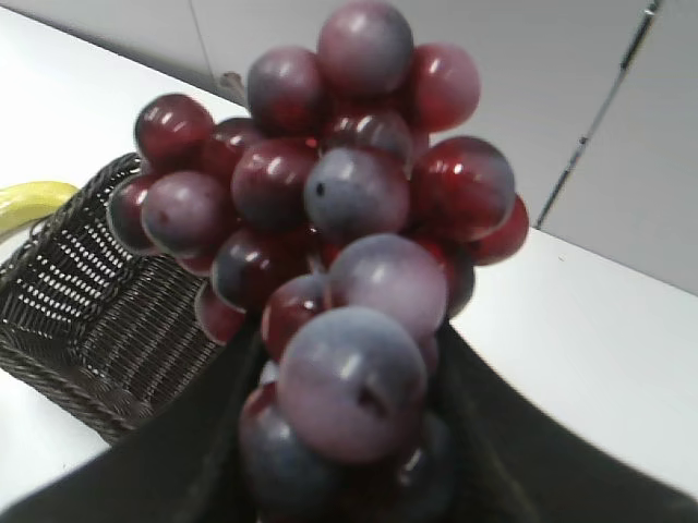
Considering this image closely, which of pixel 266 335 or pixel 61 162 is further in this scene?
pixel 61 162

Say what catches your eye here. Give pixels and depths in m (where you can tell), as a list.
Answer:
- black basket [76,316]: 0.463 m
- grape [338,218]

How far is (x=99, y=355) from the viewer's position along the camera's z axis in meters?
0.465

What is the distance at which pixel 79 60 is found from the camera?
73.4 centimetres

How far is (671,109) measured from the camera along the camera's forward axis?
44.3 cm

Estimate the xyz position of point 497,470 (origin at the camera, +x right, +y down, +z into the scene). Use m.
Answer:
(0.018, 0.028, 0.065)

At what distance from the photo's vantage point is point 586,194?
1.793 ft

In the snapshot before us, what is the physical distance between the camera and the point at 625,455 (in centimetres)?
41.9

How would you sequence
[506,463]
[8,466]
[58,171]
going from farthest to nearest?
1. [58,171]
2. [8,466]
3. [506,463]

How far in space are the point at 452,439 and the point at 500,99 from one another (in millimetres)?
487

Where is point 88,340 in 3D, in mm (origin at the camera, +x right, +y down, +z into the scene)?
(-229, 86, 470)

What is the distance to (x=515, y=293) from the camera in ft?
1.667

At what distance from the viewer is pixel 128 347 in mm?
471

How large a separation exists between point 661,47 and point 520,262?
0.217 meters

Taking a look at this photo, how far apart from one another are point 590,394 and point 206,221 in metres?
0.426

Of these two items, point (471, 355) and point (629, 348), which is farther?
point (629, 348)

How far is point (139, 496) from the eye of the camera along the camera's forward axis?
0.059 metres

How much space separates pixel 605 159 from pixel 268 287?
478 mm
